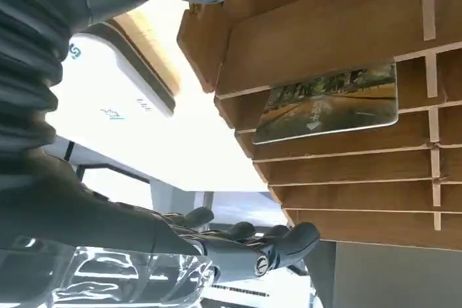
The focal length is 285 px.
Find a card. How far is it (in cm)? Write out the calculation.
Position in the image: (326, 101)
Edges: (262, 112), (397, 93)
Size in pixels = sqrt((397 - 262)^2 + (112 - 93)^2) = 136 px
Real size: about 5.2 cm
Depth = focal length * real size / size in pixels = 285 * 5.2 / 136 = 10.9 cm
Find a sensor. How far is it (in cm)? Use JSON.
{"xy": [115, 98], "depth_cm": 27.2}
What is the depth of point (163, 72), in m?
0.268
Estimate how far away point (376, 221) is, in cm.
19.2
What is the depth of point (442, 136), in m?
0.127
